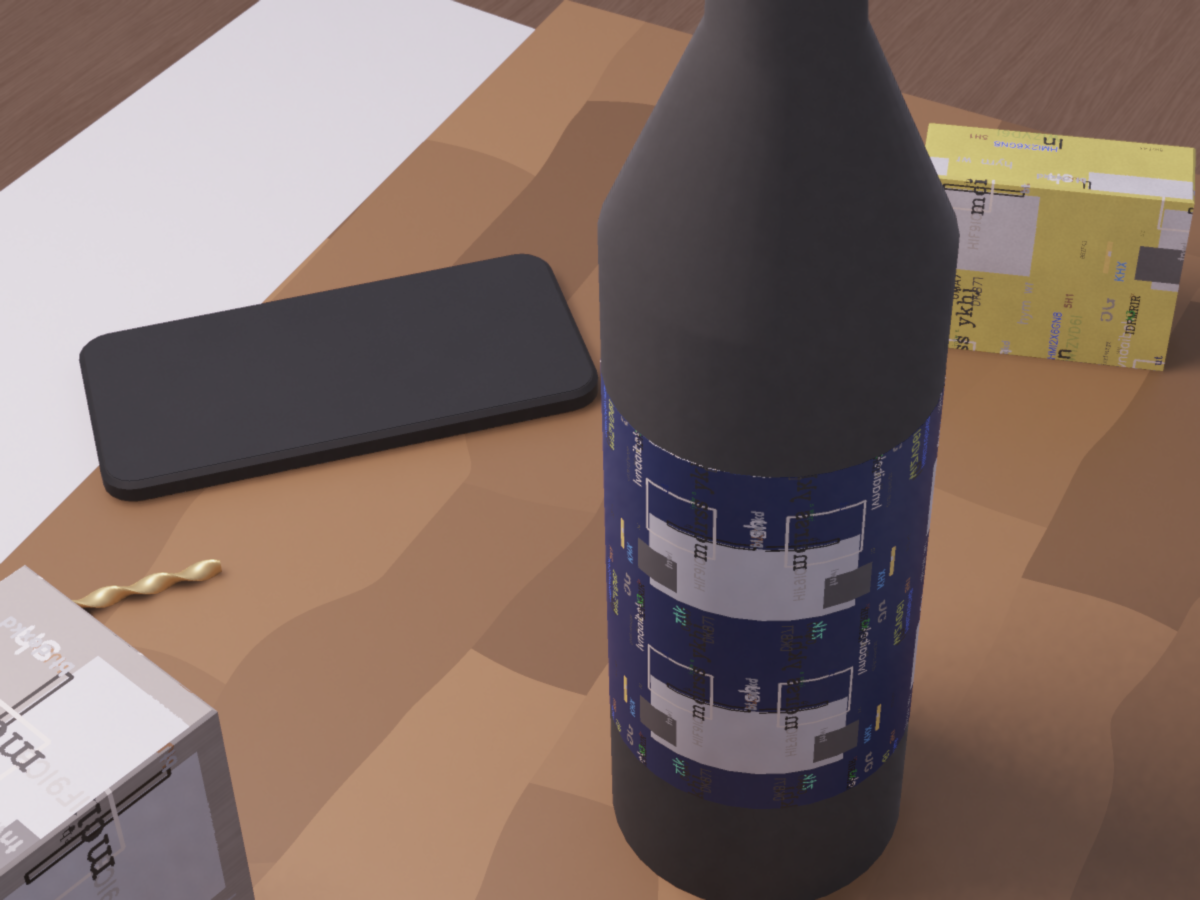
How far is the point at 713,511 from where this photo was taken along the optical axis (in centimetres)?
50.1

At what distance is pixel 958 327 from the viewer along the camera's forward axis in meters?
0.743

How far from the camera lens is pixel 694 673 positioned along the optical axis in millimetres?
539

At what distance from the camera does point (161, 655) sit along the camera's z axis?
660mm

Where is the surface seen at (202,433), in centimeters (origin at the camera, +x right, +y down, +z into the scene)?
(-12.1, -0.5, 71.5)

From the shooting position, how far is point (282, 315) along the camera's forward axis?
75.6 centimetres

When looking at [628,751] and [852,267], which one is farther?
[628,751]

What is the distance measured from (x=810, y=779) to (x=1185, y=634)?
0.153 m

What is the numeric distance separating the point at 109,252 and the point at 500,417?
16.4 cm

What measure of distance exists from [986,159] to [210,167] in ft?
0.924

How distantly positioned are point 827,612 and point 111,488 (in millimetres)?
269

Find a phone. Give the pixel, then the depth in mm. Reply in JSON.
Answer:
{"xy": [332, 376], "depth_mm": 734}

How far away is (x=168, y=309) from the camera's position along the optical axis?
2.537ft

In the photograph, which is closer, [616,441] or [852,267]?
[852,267]

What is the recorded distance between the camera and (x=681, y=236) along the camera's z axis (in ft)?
1.531

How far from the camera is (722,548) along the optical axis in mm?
508

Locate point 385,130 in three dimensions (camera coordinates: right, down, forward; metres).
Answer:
(-0.077, -0.115, 0.845)

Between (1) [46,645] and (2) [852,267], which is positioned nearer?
(2) [852,267]
